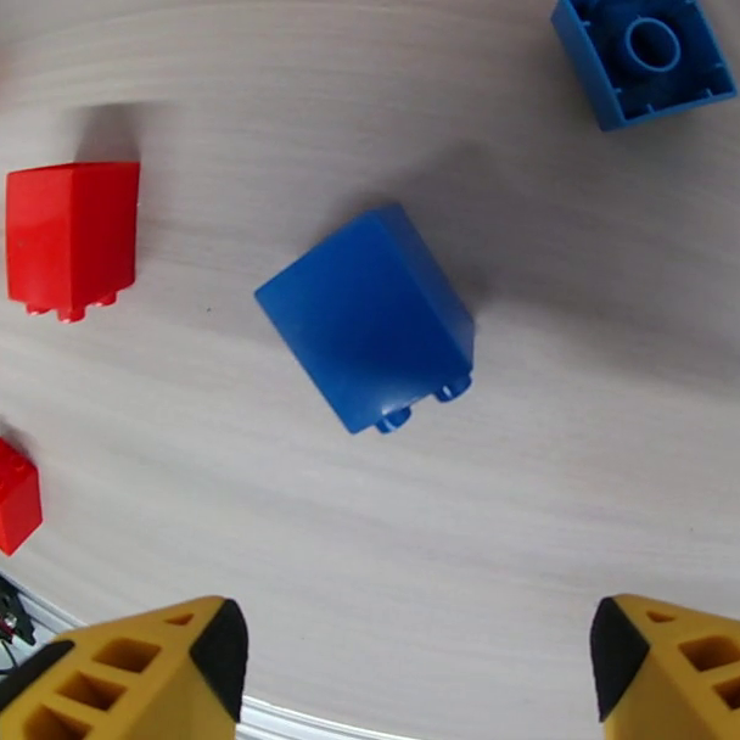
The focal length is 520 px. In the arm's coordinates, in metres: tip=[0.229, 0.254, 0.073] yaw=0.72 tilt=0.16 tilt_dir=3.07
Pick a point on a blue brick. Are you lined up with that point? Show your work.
Blue brick: pixel (370, 315)
Spot straight below the gripper: (459, 468)
Error right in the image: about -0.016 m
Error up in the image: about 0.053 m
Image right, in the arm's axes = (cos(yaw), sin(yaw)) = (cos(0.72), sin(0.72)) = (0.752, 0.659)
Image up, in the arm's axes = (-sin(yaw), cos(yaw)) = (-0.659, 0.752)
Move = error right * image right + error up * image up = -0.016 * (0.752, 0.659) + 0.053 * (-0.659, 0.752) = (-0.047, 0.029) m
New position = tip + move = (0.229, 0.254) + (-0.047, 0.029) = (0.182, 0.283) m
Distance to move = sqrt((-0.047)^2 + 0.029^2) = 0.055 m
Lined up (within 0.02 m)? 0.055 >= 0.02, so no
